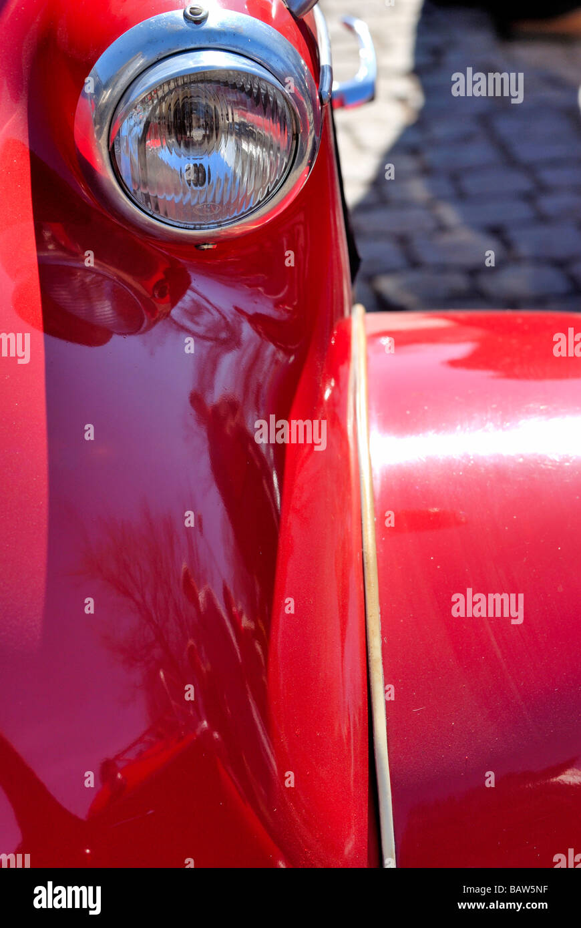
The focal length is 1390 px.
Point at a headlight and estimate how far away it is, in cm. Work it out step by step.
Location: (198, 124)
Opposite edges: (79, 156), (316, 95)
Apparent size = sqrt((316 - 79)^2 + (156 - 95)^2) = 245 px
Physical size: about 21.6 cm
Distance from the camera = focal length * physical size / apparent size = 1390 * 21.6 / 245 = 122.5 cm
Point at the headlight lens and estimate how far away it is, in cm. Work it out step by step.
Location: (202, 138)
Opposite edges: (117, 173), (290, 105)
Apparent size = sqrt((290 - 117)^2 + (173 - 105)^2) = 186 px
Physical size: about 16.4 cm
Distance from the camera = focal length * physical size / apparent size = 1390 * 16.4 / 186 = 122.6 cm
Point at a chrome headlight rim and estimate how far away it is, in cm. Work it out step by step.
Location: (168, 47)
Opposite edges: (75, 139), (313, 80)
Apparent size = sqrt((313 - 75)^2 + (139 - 80)^2) = 245 px
Physical size: about 21.6 cm
Distance from the camera = focal length * physical size / apparent size = 1390 * 21.6 / 245 = 122.5 cm
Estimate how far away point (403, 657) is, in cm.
128.5
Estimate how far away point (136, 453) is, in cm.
127.3
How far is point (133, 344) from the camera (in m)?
1.298
